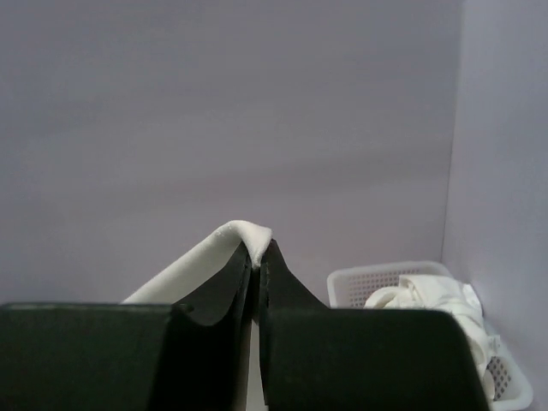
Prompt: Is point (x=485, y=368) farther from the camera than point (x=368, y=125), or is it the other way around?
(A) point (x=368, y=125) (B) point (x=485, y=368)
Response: (A) point (x=368, y=125)

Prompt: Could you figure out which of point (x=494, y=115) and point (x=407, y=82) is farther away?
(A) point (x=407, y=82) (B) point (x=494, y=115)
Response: (A) point (x=407, y=82)

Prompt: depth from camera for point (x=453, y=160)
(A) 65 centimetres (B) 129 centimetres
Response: (A) 65 centimetres

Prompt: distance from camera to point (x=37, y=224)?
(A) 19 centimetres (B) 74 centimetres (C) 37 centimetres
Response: (B) 74 centimetres

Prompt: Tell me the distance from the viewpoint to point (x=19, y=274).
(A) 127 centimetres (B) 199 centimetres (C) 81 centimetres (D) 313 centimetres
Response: (C) 81 centimetres

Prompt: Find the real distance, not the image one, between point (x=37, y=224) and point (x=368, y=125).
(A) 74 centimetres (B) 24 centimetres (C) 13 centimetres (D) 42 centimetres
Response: (A) 74 centimetres

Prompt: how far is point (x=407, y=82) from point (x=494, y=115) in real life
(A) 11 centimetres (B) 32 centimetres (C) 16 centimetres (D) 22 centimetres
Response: (C) 16 centimetres

